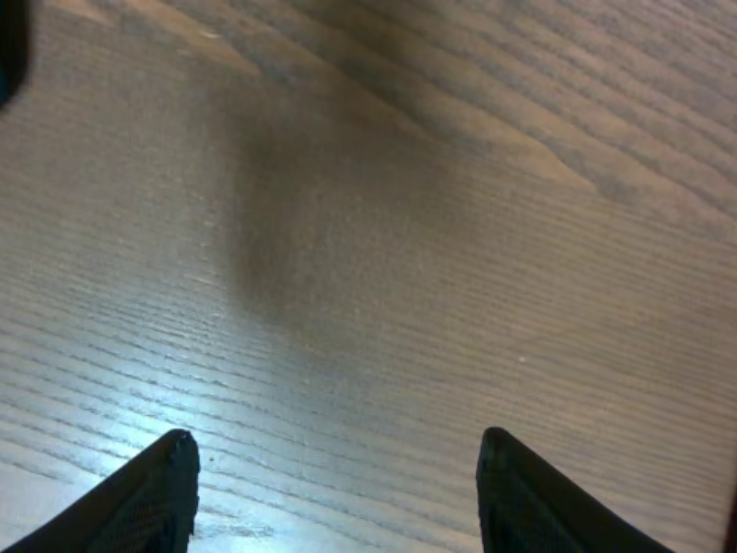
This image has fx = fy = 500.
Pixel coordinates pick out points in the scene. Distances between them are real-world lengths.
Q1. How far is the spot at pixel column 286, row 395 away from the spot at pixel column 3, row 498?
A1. 11.8 cm

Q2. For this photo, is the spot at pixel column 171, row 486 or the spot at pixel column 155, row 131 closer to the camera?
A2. the spot at pixel column 171, row 486

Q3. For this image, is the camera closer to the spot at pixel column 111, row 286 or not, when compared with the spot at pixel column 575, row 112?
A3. yes

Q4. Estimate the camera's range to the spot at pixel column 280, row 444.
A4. 20.9 cm

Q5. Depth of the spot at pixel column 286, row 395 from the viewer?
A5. 20.9 cm

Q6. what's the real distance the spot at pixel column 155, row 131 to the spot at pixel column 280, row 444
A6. 13.8 cm

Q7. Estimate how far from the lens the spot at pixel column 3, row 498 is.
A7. 18.4 cm

